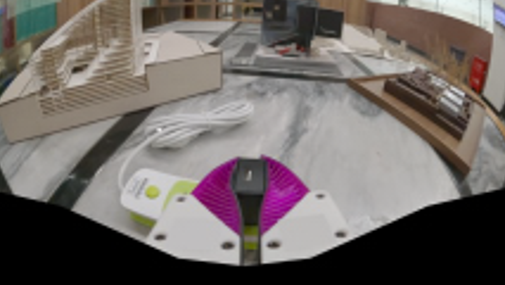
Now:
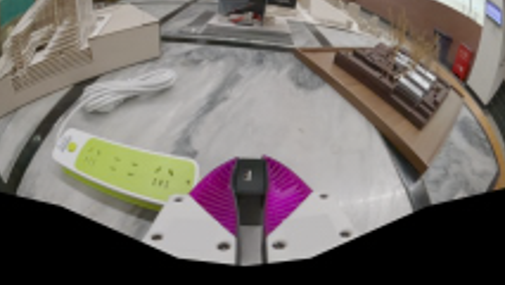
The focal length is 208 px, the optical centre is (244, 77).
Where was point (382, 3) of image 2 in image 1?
[399, 26]
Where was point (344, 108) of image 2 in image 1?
[404, 130]
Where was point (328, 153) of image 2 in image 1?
[403, 170]
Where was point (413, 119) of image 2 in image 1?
[454, 133]
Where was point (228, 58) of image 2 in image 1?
[291, 89]
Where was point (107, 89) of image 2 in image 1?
[184, 122]
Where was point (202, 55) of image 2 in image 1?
[264, 87]
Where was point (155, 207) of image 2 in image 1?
hidden
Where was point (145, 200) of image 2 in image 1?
hidden
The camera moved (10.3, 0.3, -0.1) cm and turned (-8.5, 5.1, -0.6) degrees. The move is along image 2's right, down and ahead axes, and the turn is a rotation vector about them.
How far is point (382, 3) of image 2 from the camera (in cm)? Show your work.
Same point in image 1: (399, 26)
Lens distortion: too large to triangulate
Estimated depth ~ 500.9 cm
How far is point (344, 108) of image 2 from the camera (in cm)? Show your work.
Same point in image 1: (404, 130)
Lens distortion: too large to triangulate
Estimated depth ~ 35.2 cm
